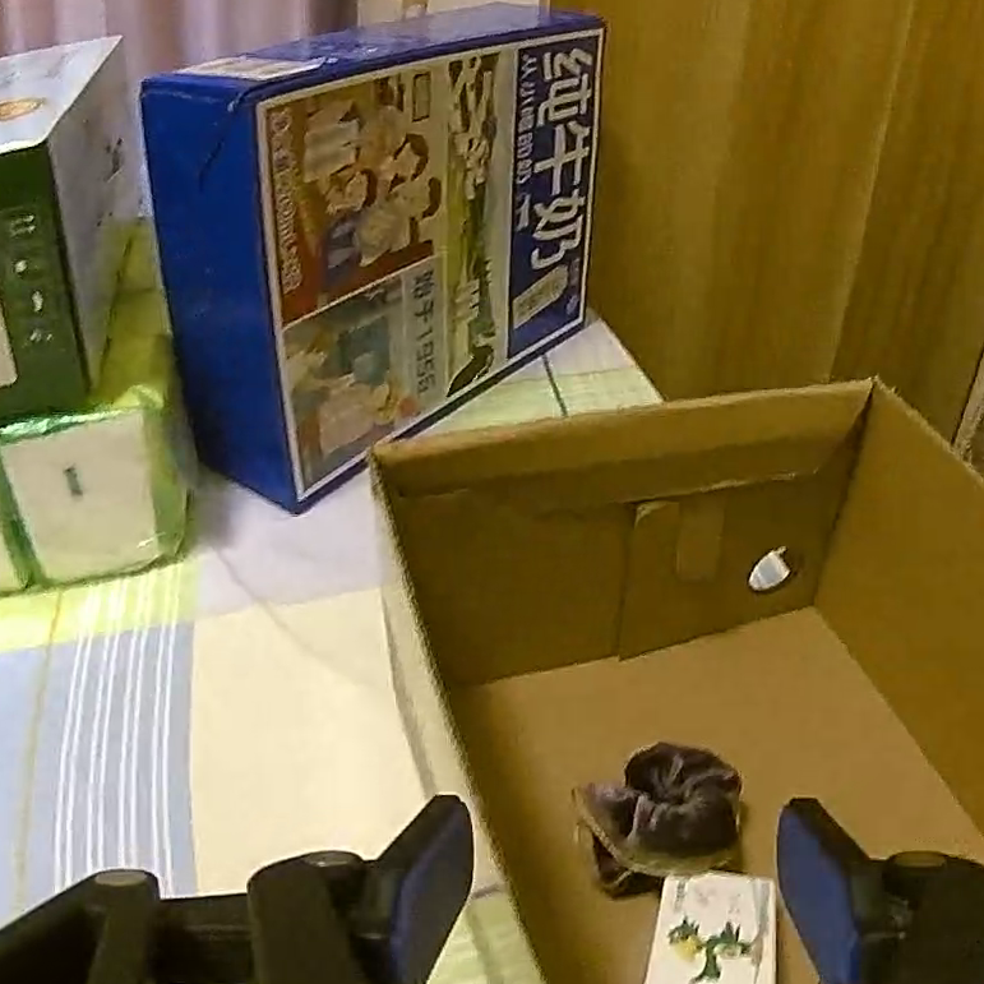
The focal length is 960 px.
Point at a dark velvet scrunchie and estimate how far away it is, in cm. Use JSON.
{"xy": [671, 789], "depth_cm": 33.3}
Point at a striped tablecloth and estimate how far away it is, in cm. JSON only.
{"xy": [15, 772], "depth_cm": 34.1}
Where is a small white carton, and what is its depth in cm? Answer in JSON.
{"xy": [714, 969], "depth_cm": 26.7}
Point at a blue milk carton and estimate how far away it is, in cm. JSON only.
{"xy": [388, 246], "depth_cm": 45.5}
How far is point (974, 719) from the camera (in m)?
0.37
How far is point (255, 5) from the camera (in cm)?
109.0
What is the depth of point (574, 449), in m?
0.34
